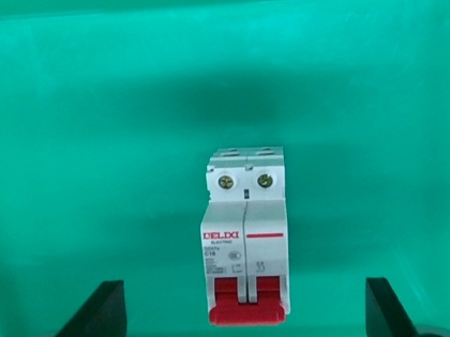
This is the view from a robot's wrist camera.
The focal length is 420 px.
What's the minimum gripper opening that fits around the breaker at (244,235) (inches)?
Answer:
1.4 in.
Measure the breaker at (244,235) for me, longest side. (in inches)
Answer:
3.3 in.
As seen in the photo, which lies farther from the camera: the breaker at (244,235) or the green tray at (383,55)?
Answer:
The green tray.
